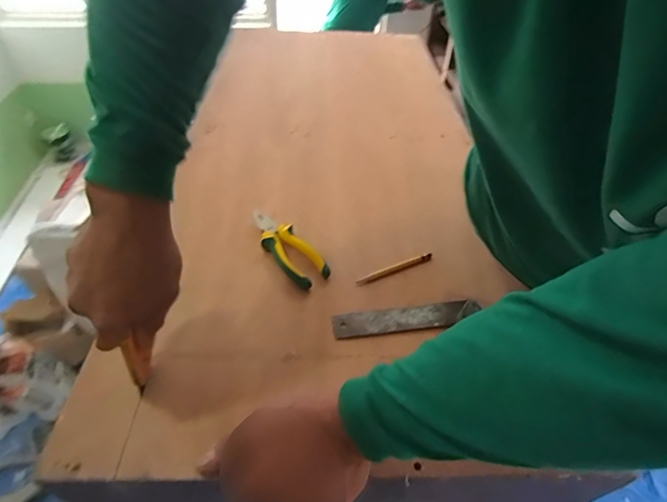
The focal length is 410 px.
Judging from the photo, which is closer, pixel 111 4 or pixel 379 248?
pixel 111 4

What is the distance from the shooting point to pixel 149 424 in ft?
1.32

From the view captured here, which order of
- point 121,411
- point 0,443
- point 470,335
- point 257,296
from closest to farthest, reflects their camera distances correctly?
point 470,335
point 121,411
point 257,296
point 0,443

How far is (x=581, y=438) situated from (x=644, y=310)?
65mm

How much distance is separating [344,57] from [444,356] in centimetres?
100.2

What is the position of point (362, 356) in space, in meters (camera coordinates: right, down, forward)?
(0.033, 0.121, 0.470)

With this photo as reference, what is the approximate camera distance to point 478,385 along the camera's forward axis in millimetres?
236

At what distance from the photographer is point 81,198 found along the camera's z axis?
200.3cm

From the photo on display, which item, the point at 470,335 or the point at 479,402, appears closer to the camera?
the point at 479,402

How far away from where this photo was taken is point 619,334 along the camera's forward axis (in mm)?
182

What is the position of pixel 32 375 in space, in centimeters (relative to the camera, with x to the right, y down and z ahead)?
(-119.8, 49.4, 163.3)

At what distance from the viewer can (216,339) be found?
48.0cm

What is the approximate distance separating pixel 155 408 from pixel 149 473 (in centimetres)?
6.1

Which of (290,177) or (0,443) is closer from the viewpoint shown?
(290,177)

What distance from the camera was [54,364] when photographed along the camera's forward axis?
1.70m

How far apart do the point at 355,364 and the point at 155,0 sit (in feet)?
1.24

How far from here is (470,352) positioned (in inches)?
9.98

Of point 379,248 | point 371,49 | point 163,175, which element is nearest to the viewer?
point 163,175

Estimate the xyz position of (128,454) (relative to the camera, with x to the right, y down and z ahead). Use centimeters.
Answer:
(-19.1, 19.0, 38.2)

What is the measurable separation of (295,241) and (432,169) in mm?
346

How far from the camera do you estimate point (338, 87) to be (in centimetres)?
101.0

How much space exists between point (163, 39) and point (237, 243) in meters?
0.34

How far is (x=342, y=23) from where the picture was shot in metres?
2.43
